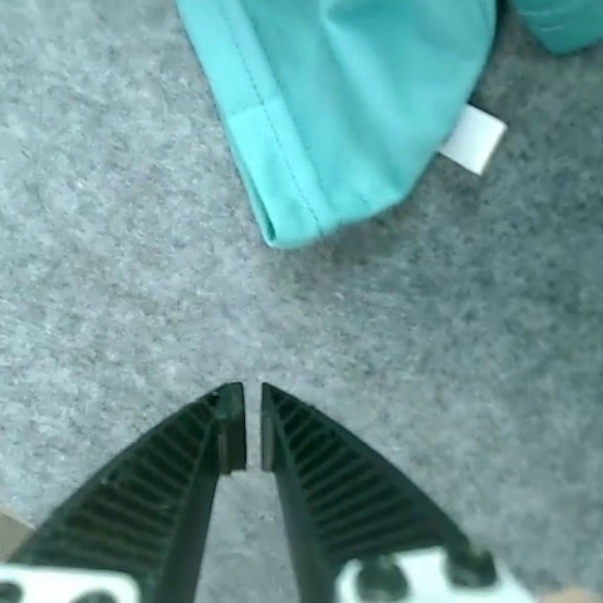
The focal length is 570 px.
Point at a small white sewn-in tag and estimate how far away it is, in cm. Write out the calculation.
Position in the image: (476, 135)
Opposite edges: (453, 128), (494, 150)
Apparent span = √((494 − 453)² + (150 − 128)²) = 47 px
True span ≈ 1.2 cm
Distance from the camera = focal length × true span / apparent span = 570 × 1.2 / 47 = 14.6 cm
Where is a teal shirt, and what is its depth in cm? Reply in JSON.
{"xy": [341, 94], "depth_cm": 15.0}
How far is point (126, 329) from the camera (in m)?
0.186
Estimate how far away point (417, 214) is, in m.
0.167
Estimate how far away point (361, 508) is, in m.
0.091
